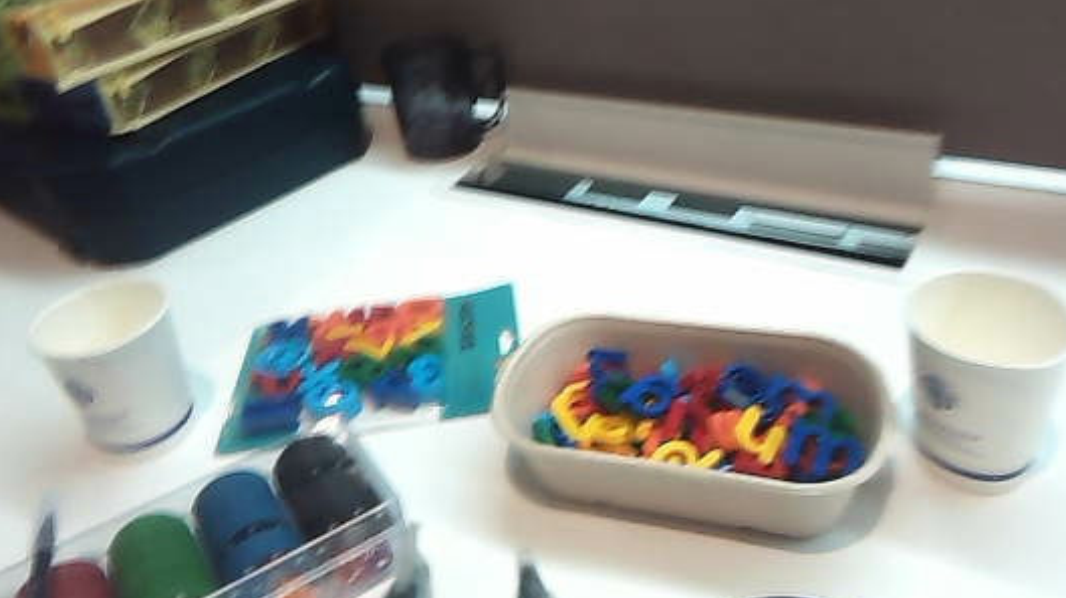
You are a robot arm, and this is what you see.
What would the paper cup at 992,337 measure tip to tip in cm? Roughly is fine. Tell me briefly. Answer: Approximately 9 cm.
